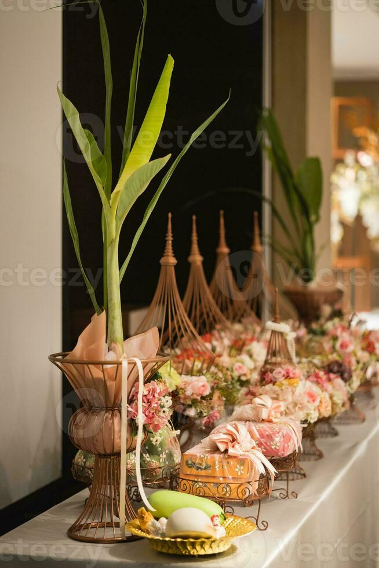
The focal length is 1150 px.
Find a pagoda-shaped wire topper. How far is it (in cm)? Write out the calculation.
Pixel: (175, 320)
Edge pixels: (168, 213), (189, 373)
Span in pixels = sqrt((189 - 168)^2 + (373 - 213)^2) = 161 px
Actual span: about 39.0 cm
Depth = focal length * actual span / span in pixels = 1150 * 39.0 / 161 = 278.6 cm
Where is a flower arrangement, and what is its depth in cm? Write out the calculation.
Pixel: (289, 393)
Edge pixels: (258, 381), (327, 408)
Span in pixels = sqrt((327 - 258)^2 + (408 - 381)^2) = 74 px
Actual span: about 17.4 cm
Depth = focal length * actual span / span in pixels = 1150 * 17.4 / 74 = 270.4 cm
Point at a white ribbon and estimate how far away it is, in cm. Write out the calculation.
Pixel: (125, 441)
Edge pixels: (125, 537), (132, 358)
Span in pixels = sqrt((132 - 125)^2 + (537 - 358)^2) = 179 px
Actual span: about 32.6 cm
Depth = focal length * actual span / span in pixels = 1150 * 32.6 / 179 = 209.4 cm
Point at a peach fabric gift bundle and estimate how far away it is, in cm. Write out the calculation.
Pixel: (103, 385)
Edge pixels: (90, 452), (104, 312)
Span in pixels = sqrt((104 - 90)^2 + (452 - 312)^2) = 141 px
Actual span: about 26.1 cm
Depth = focal length * actual span / span in pixels = 1150 * 26.1 / 141 = 212.9 cm
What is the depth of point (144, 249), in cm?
346.7
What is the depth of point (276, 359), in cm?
279.6
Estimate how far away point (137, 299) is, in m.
3.42
